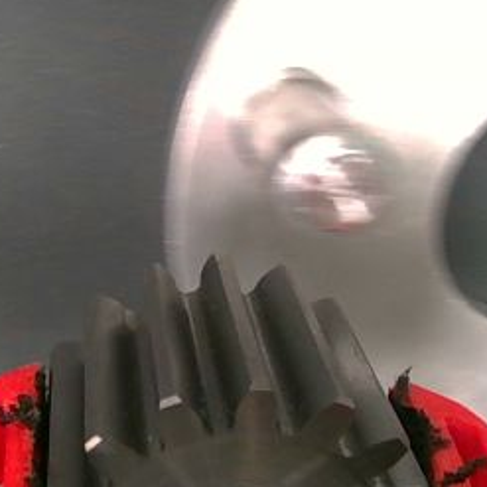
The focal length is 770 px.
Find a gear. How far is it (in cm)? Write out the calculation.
Position in the image: (231, 462)
Opposite edges: (48, 470), (406, 443)
Apparent size = √((406 - 48)² + (470 - 443)²) = 359 px
Physical size ≈ 3.6 cm
Distance from the camera = focal length × physical size / apparent size = 770 × 3.6 / 359 = 7.7 cm
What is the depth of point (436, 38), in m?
0.119
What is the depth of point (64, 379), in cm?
8.7
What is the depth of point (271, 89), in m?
0.122
